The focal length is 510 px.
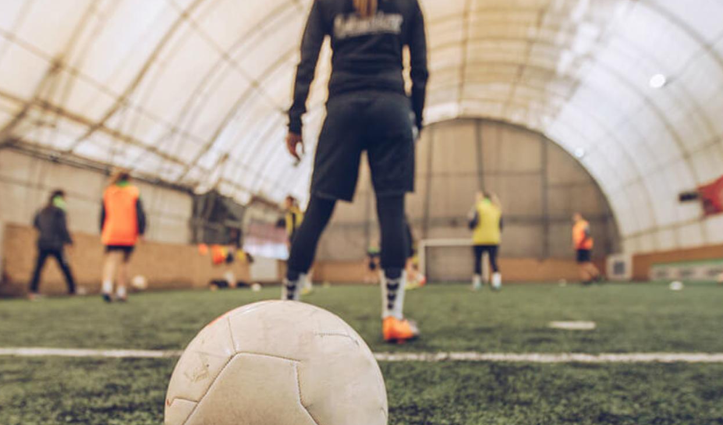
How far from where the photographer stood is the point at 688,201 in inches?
688

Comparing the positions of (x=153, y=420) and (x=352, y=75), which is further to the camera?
(x=352, y=75)

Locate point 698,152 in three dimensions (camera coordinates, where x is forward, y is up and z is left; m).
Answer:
(16.72, 1.84, -10.62)

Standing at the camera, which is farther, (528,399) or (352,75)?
(352,75)

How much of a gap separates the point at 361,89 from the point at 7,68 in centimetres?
1023

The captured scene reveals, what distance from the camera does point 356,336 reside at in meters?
1.01

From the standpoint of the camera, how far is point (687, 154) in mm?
17201

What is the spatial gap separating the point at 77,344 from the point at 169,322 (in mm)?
1379

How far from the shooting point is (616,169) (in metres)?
21.1

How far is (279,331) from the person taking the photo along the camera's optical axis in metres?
0.89

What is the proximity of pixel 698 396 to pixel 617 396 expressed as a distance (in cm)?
28

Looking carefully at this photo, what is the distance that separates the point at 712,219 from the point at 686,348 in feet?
53.6

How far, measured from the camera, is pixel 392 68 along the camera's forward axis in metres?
2.69

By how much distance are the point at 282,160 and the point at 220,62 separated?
823 centimetres

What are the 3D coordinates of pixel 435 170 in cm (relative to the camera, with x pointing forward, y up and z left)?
(2311, 177, -326)

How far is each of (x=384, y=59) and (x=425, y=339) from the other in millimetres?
1637

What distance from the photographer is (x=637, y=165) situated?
19.9 meters

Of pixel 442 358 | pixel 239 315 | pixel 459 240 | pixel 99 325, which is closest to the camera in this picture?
pixel 239 315

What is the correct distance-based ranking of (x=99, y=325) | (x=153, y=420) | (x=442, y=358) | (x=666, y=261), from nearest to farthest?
(x=153, y=420) → (x=442, y=358) → (x=99, y=325) → (x=666, y=261)

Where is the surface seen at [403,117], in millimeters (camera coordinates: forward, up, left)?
(2651, 470, -205)

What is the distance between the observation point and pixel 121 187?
6880 mm

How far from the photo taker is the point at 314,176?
2.71 m

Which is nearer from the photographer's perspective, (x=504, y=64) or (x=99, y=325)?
(x=99, y=325)
